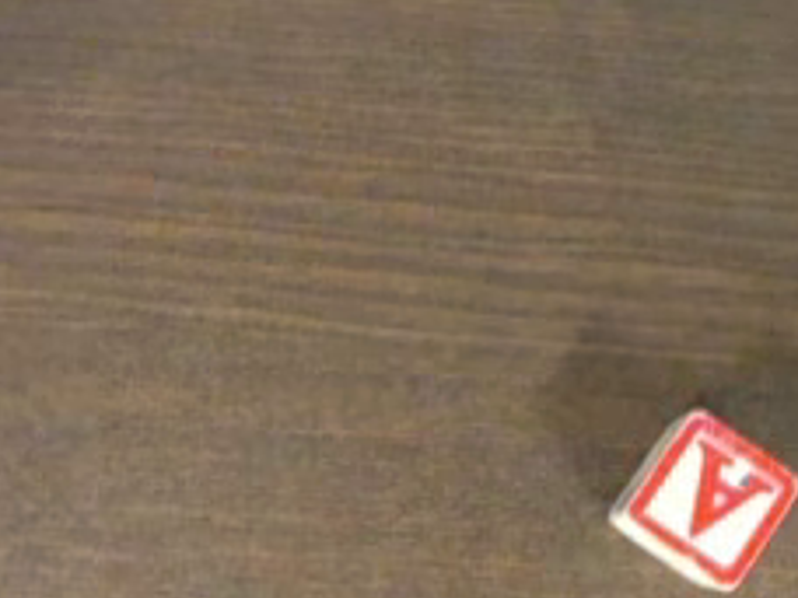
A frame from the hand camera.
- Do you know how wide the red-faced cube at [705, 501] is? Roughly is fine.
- About 31 mm.
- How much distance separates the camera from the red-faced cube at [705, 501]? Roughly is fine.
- About 251 mm.
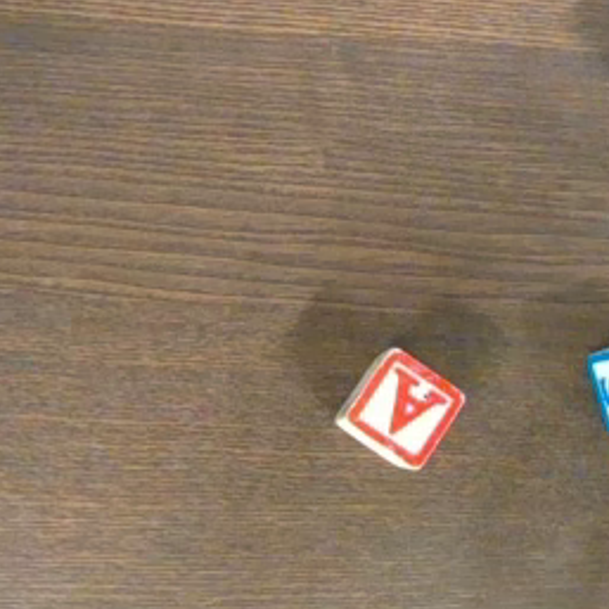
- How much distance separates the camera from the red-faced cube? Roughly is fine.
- About 250 mm.
